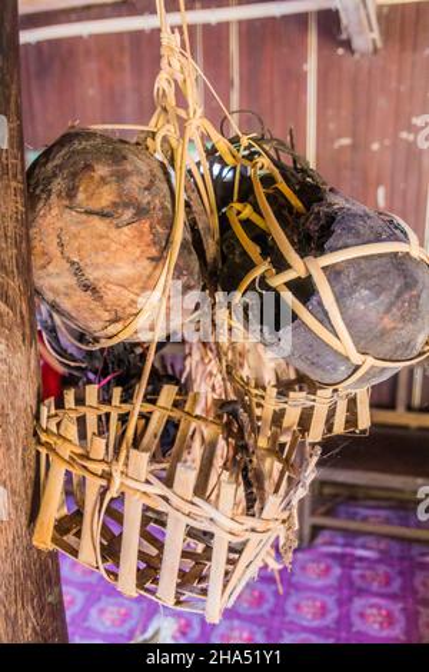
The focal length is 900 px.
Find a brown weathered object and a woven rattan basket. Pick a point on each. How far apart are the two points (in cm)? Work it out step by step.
Brown weathered object: at (100, 229), depth: about 63.1 cm
Woven rattan basket: at (160, 501), depth: about 63.4 cm
Difference in the image plane: about 19.5 cm
Depth difference = 63.4 - 63.1 = 0.3 cm
Total distance = sqrt(difference in the image plane^2 + depth difference^2) = sqrt(19.5^2 + 0.3^2) = 19.5 cm
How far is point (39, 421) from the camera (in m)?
0.69
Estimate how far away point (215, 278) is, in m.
0.72
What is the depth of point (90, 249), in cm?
63.4
